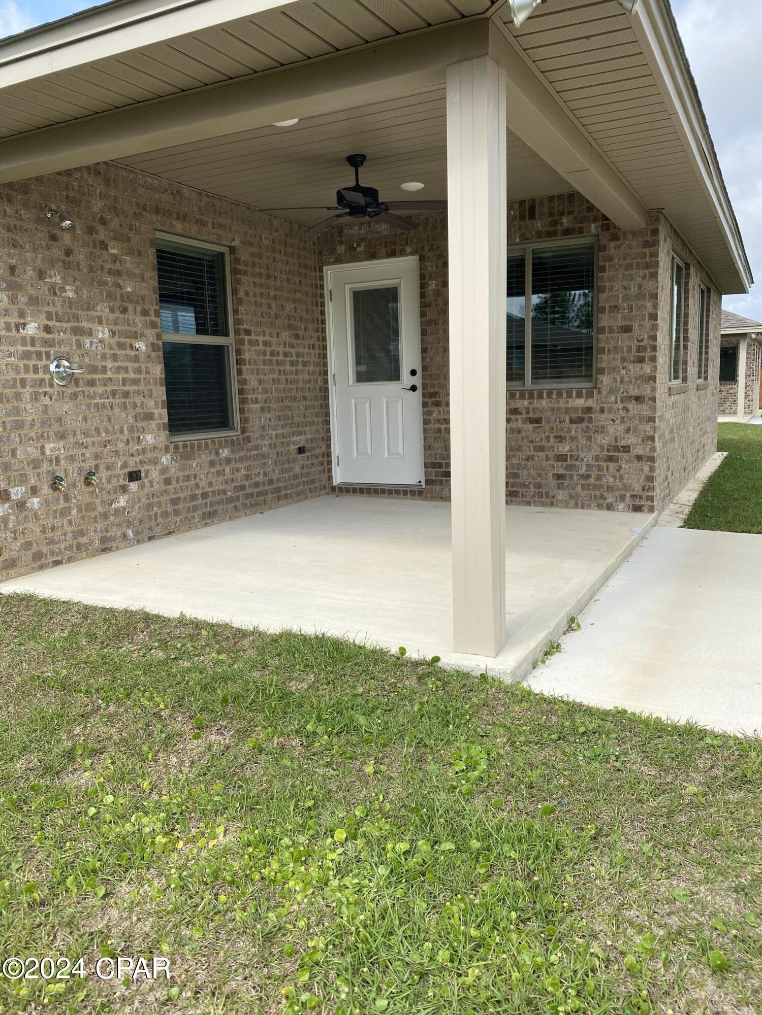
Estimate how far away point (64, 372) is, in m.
4.645
